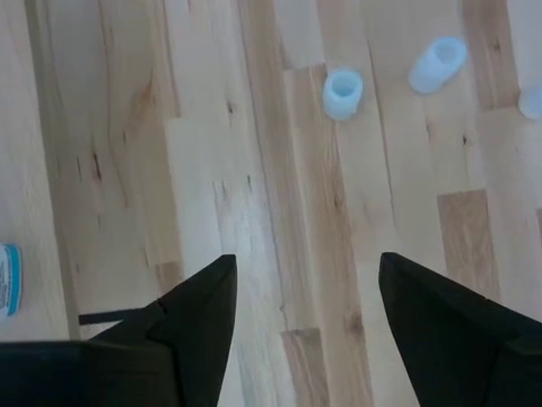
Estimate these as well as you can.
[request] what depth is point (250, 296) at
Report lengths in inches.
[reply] 14.8 inches.
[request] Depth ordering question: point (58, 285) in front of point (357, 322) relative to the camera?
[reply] Yes.
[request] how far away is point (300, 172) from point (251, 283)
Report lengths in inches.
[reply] 4.9 inches.
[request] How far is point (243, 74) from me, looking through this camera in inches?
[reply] 14.9 inches.
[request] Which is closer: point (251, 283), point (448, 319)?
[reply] Point (448, 319).
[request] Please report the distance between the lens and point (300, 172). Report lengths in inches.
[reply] 14.6 inches.
